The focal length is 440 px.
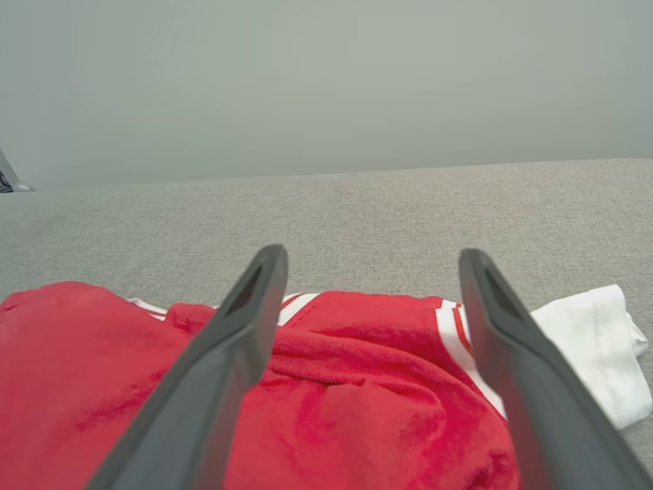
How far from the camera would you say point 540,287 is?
0.940 ft

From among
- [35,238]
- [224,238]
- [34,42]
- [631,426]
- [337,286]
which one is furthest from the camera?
[34,42]

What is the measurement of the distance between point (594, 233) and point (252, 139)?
1.723ft

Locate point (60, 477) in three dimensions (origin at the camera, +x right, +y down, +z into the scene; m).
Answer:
(-0.129, 0.113, 0.220)

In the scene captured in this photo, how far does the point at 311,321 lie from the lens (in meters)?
0.25

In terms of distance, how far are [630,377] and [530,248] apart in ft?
0.42

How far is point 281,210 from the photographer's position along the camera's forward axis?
1.347 ft

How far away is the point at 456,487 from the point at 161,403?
0.16 metres

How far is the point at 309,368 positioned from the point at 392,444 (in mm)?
64

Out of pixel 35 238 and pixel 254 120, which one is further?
pixel 254 120

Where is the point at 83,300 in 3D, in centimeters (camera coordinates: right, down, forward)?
(-15.9, 3.6, 29.5)

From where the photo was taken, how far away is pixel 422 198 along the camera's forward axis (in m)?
0.40

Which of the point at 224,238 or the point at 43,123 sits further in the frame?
the point at 43,123

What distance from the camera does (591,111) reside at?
0.58 m

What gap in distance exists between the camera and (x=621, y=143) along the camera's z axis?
60.0cm

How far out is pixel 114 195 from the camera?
0.49 meters

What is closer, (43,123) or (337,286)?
(337,286)

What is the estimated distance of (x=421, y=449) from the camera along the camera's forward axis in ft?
0.65

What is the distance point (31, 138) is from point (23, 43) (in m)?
0.18

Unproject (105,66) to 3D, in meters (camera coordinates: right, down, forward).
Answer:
(-0.338, -0.273, 0.663)

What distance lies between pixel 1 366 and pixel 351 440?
0.707 ft

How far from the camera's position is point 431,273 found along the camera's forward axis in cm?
31.1

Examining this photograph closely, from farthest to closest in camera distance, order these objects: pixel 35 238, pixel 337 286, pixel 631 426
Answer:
pixel 35 238, pixel 337 286, pixel 631 426
